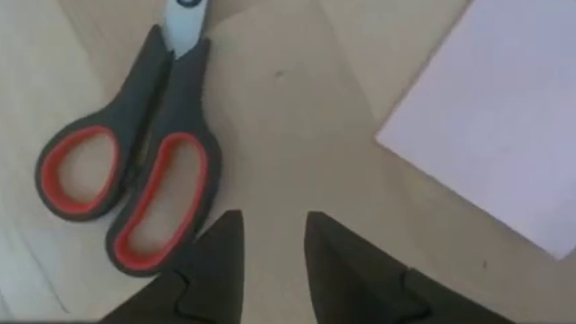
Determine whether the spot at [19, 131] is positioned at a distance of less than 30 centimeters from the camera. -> Yes
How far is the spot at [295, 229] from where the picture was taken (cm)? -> Looks like 18.2 centimeters.
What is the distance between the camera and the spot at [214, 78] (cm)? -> That's 17.4 centimeters.
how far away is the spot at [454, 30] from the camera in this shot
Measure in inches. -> Its depth is about 6.3 inches.
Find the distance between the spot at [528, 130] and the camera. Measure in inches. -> About 6.3 inches.
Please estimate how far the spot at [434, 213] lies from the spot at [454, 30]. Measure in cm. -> ~6.9 centimeters
